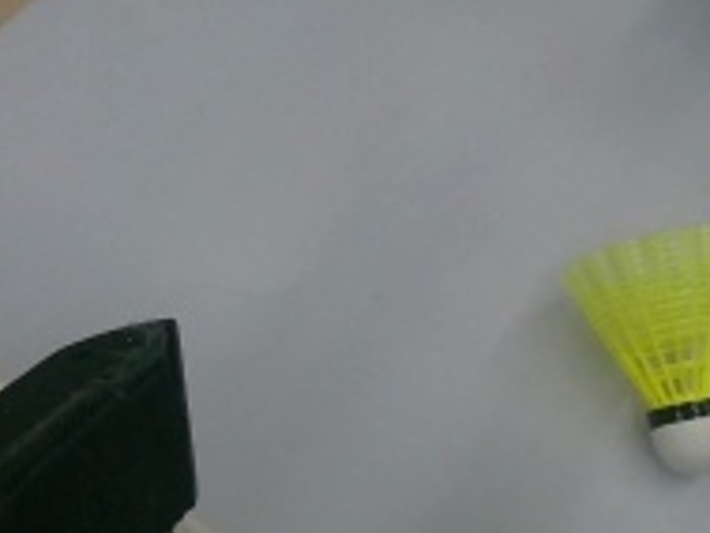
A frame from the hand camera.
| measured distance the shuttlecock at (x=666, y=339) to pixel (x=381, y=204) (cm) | 14.4 |
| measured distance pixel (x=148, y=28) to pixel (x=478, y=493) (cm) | 29.1 |
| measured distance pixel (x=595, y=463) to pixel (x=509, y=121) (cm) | 16.6 |
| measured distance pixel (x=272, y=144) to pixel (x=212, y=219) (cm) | 4.6 |
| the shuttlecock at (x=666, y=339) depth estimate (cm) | 26.1 |
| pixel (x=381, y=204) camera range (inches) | 14.1 |
